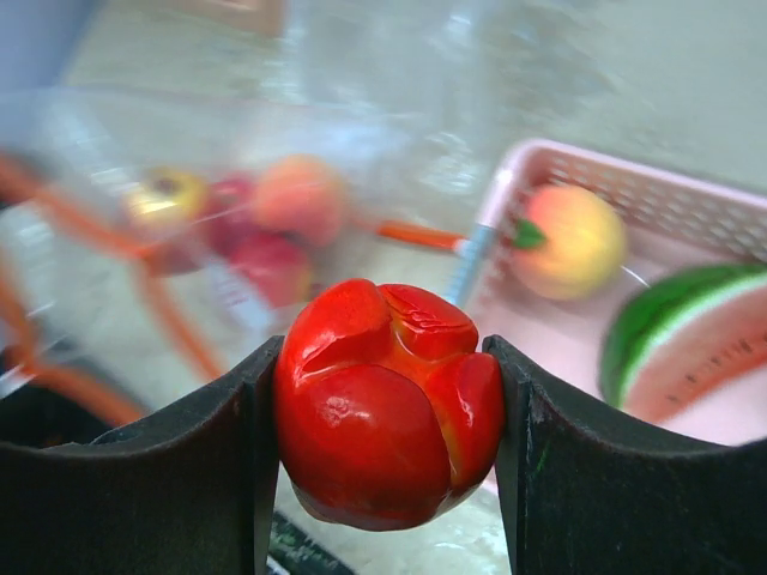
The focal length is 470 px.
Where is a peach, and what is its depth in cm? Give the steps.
Position in the image: (302, 198)
Edges: (258, 183), (347, 211)
Size in the image = sqrt((347 - 258)**2 + (211 - 183)**2) = 93 px
Actual size ~ 7.4 cm
Distance from the camera = focal length * actual size / size in the image = 470 * 7.4 / 93 = 37.4 cm
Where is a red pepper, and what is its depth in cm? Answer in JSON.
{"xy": [390, 401], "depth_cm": 10.1}
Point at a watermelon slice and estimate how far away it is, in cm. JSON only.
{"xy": [690, 334], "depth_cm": 27.3}
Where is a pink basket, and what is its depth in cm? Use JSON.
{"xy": [686, 222], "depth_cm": 29.6}
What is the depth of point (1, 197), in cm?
21.0
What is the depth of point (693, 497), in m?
0.05
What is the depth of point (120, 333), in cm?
49.3
